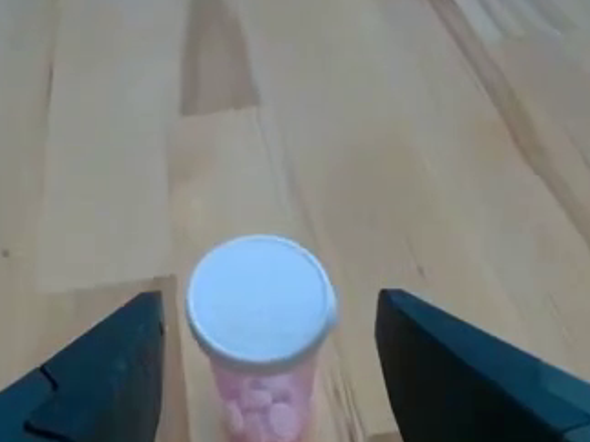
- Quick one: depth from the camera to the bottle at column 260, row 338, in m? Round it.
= 0.10
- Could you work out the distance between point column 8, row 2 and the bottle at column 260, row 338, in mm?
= 252
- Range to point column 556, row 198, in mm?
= 201
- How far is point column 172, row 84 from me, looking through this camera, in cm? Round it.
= 23
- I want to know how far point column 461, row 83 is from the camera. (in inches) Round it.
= 9
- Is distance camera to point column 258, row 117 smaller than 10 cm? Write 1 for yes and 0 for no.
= 0
